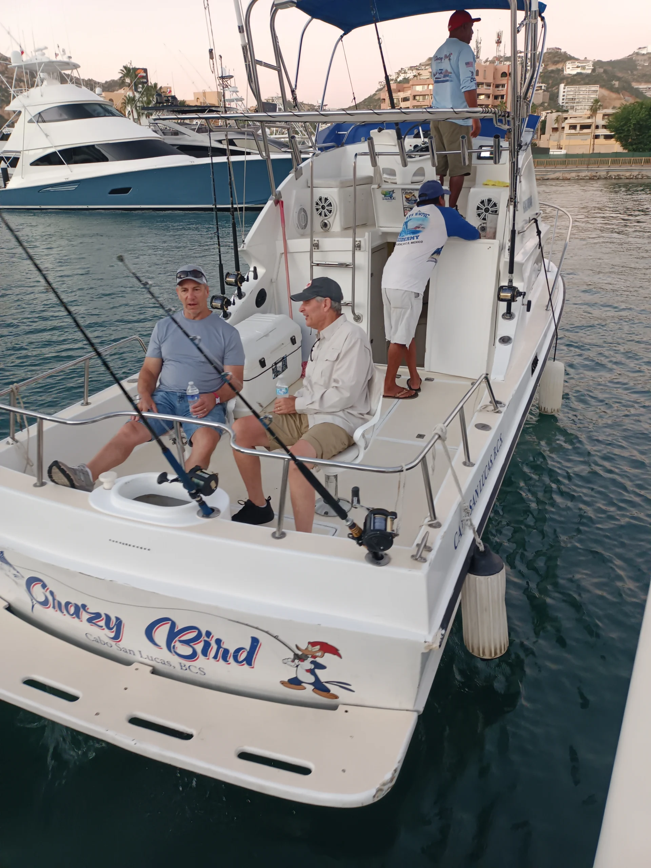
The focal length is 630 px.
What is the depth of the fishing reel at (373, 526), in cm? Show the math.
Opposite edges: (354, 486), (385, 564)
Physical span ≈ 29.3 cm
Span in the image = √((385 - 354)² + (564 - 486)²) = 84 px
Depth = focal length × physical span / span in the image = 630 × 29.3 / 84 = 219.8 cm
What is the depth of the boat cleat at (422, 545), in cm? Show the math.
Opposite edges: (428, 531), (414, 560)
Physical span ≈ 11.8 cm
Span in the image = √((428 - 414)² + (560 - 531)²) = 32 px
Depth = focal length × physical span / span in the image = 630 × 11.8 / 32 = 232.3 cm
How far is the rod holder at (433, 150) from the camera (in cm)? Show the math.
Opposite edges: (430, 135), (435, 167)
Physical span ≈ 26.0 cm
Span in the image = √((435 - 430)² + (167 - 135)²) = 32 px
Depth = focal length × physical span / span in the image = 630 × 26.0 / 32 = 511.9 cm
